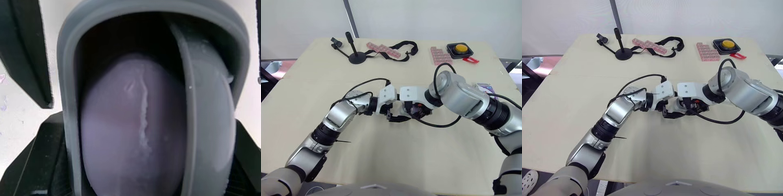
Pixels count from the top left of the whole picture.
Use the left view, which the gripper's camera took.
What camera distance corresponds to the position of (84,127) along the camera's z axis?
61 mm

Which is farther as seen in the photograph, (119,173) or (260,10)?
(260,10)

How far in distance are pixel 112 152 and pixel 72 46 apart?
2.7 cm

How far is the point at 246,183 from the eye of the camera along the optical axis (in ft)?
0.202

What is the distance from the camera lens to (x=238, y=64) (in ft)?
0.236

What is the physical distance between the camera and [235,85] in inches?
2.84

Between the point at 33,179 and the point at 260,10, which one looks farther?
the point at 260,10

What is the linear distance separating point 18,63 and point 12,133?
0.316ft

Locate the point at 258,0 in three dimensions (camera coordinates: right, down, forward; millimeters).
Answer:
(39, -29, 79)

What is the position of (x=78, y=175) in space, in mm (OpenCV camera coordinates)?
(-14, 20, 65)

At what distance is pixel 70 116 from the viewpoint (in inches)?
2.43

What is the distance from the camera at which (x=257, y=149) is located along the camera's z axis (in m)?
0.072

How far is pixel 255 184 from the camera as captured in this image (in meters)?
0.060

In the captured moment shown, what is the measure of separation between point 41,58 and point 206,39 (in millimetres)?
42

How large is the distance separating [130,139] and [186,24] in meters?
0.030

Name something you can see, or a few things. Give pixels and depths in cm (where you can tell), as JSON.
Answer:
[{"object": "grey lid", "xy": [204, 134]}, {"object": "purple soap bar", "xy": [127, 141], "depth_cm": 5.5}]

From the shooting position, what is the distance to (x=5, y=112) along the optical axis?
0.472ft
